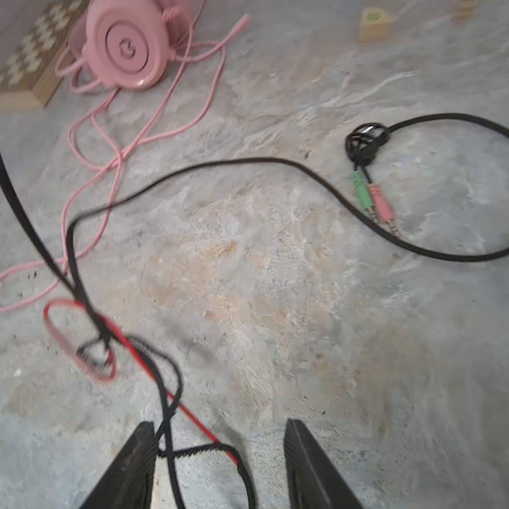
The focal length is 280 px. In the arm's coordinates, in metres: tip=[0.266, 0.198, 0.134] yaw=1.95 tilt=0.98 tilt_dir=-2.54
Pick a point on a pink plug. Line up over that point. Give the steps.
Pink plug: pixel (384, 211)
Spot straight below the gripper: (270, 434)
Error right in the picture: about 0.108 m
Error up in the picture: about 0.152 m
Picture right, in the arm's axes = (cos(yaw), sin(yaw)) = (cos(1.95), sin(1.95)) = (-0.370, 0.929)
Picture up, in the arm's axes = (-sin(yaw), cos(yaw)) = (-0.929, -0.370)
Move = error right * picture right + error up * picture up = 0.108 * (-0.370, 0.929) + 0.152 * (-0.929, -0.370) = (-0.181, 0.044) m
New position = tip + move = (0.266, 0.198) + (-0.181, 0.044) = (0.085, 0.242) m
Length of the move = sqrt((-0.181)^2 + 0.044^2) = 0.186 m
Already lined up (within 0.02 m)? 0.186 >= 0.02, so no
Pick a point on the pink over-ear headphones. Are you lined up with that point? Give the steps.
Pink over-ear headphones: pixel (124, 39)
Spot straight below the gripper: (270, 434)
Error right in the picture: about -0.131 m
Error up in the picture: about 0.403 m
Picture right, in the arm's axes = (cos(yaw), sin(yaw)) = (cos(1.95), sin(1.95)) = (-0.370, 0.929)
Picture up, in the arm's axes = (-sin(yaw), cos(yaw)) = (-0.929, -0.370)
Move = error right * picture right + error up * picture up = -0.131 * (-0.370, 0.929) + 0.403 * (-0.929, -0.370) = (-0.326, -0.271) m
New position = tip + move = (0.266, 0.198) + (-0.326, -0.271) = (-0.060, -0.073) m
Length of the move = sqrt((-0.326)^2 + (-0.271)^2) = 0.424 m
Lined up (within 0.02 m)? 0.424 >= 0.02, so no
